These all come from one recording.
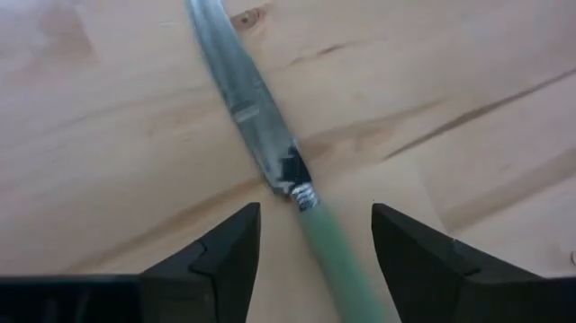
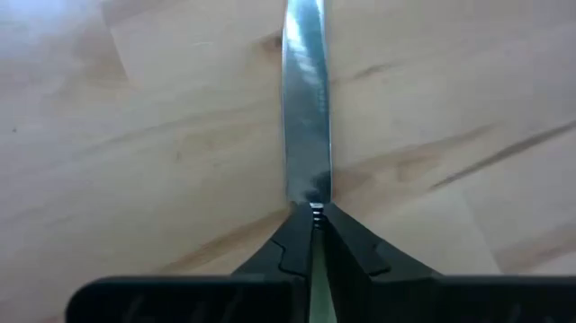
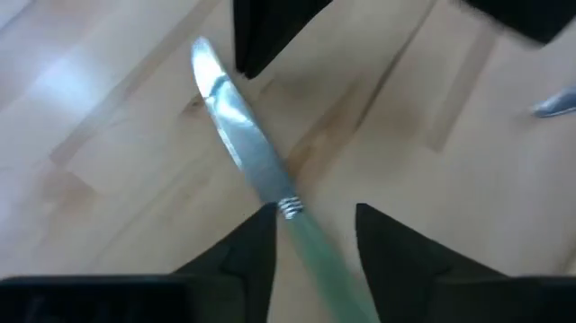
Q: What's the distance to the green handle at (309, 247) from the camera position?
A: The depth is 13.8 centimetres.
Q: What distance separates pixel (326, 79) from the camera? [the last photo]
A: Roughly 16.9 centimetres from the viewpoint.
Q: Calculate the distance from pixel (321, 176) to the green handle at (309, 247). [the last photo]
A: Best guess: 3.6 centimetres.
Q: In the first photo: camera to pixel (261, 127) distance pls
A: 12.8 centimetres from the camera.
